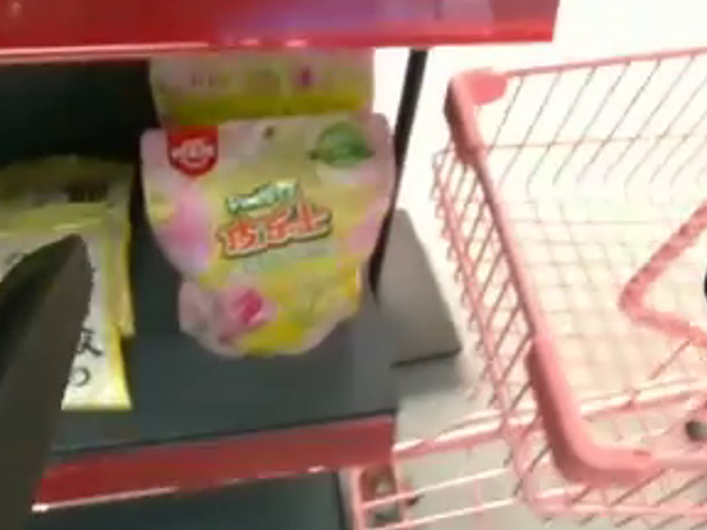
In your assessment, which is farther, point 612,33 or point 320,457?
point 612,33

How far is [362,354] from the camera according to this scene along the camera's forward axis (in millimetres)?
679

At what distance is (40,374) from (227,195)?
45.3cm

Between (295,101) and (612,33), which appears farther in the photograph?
(612,33)

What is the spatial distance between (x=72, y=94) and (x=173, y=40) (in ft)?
1.388

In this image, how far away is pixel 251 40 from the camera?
0.292 m

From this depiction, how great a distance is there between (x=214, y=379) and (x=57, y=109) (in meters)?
0.264

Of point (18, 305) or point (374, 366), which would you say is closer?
point (18, 305)

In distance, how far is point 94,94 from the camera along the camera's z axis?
669mm

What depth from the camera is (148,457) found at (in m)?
0.603

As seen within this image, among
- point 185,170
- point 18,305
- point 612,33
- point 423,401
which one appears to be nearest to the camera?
point 18,305

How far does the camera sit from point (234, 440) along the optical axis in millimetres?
617

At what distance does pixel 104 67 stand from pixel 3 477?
621mm

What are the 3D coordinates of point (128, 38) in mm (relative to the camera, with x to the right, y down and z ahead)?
(-78, -78, 278)

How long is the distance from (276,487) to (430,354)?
0.385 m

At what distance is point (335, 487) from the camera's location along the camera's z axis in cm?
100.4

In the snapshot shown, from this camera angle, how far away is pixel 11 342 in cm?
9.5

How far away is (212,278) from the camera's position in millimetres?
586

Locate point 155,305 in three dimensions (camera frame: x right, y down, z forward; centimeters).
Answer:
(-16.7, 3.5, 67.3)

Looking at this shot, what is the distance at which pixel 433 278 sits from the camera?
1.354 meters

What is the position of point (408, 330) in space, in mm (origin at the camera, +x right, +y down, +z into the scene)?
(89, 106, 1295)

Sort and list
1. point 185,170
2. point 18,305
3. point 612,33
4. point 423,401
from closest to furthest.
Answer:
1. point 18,305
2. point 185,170
3. point 423,401
4. point 612,33

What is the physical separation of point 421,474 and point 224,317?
0.592 metres
